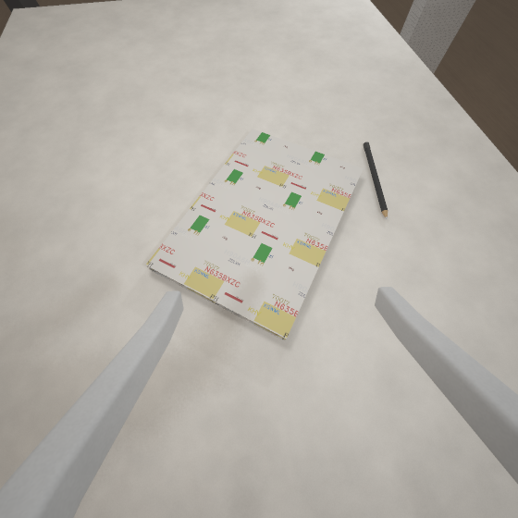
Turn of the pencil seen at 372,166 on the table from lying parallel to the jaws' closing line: 90 deg
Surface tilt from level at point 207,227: 0 deg
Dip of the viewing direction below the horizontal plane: 64 deg
